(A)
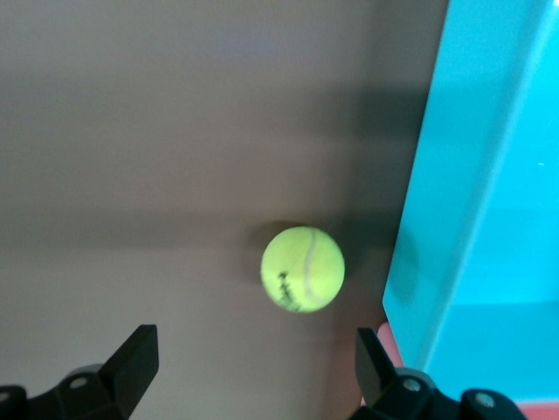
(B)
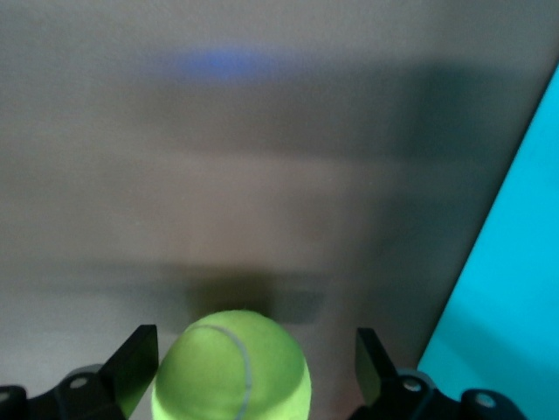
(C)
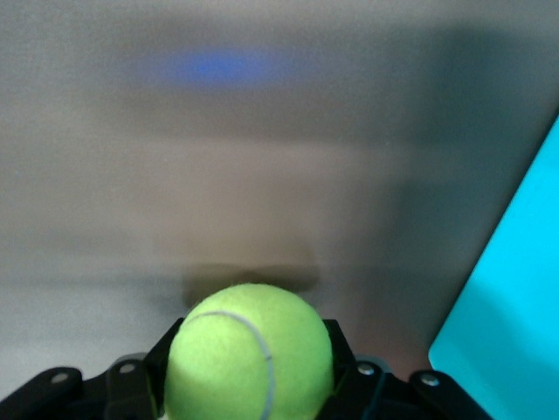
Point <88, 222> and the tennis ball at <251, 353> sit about 7.2cm from each other.
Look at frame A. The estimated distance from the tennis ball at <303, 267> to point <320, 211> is 6.3cm.
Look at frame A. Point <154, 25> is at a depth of 22.0cm.
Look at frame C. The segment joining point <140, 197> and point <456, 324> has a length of 15.2cm.
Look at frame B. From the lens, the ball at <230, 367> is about 12.3cm away.
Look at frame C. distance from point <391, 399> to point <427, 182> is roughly 7.5cm
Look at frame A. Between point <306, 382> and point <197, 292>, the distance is 18.3cm.
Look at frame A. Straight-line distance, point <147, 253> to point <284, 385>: 23.1cm.
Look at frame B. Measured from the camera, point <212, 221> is 14.0cm away.
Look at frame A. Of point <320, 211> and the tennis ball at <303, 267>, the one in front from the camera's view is the tennis ball at <303, 267>.
